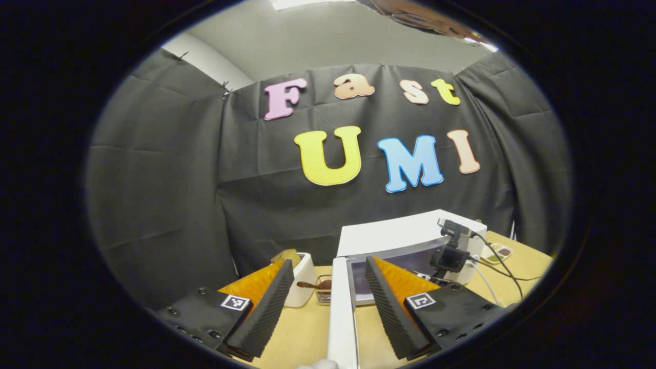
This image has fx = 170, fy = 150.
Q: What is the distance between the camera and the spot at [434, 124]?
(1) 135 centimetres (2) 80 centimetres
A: 2
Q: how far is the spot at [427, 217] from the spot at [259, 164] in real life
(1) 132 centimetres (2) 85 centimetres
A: 2
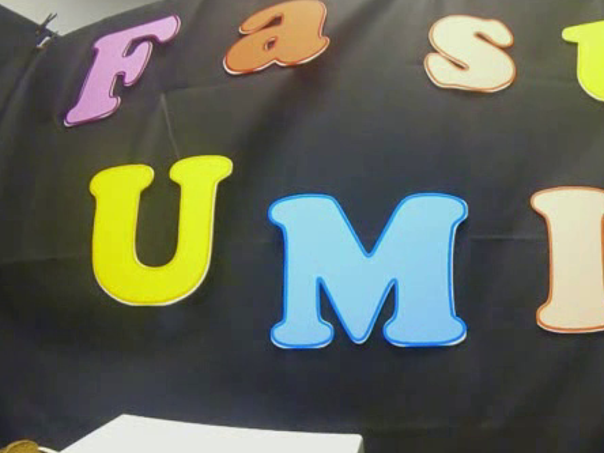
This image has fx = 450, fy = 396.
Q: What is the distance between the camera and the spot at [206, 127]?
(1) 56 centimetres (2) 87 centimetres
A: 2
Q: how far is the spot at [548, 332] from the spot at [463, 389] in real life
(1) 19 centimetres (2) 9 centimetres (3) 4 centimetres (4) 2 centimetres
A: 1
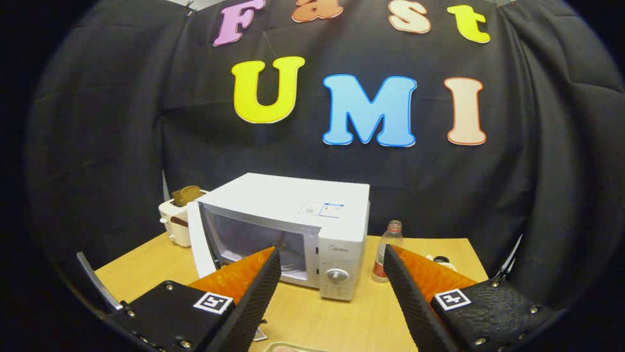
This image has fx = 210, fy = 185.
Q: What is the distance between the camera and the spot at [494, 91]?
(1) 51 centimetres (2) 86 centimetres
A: 1
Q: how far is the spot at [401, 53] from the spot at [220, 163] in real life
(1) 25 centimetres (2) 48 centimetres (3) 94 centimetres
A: 3
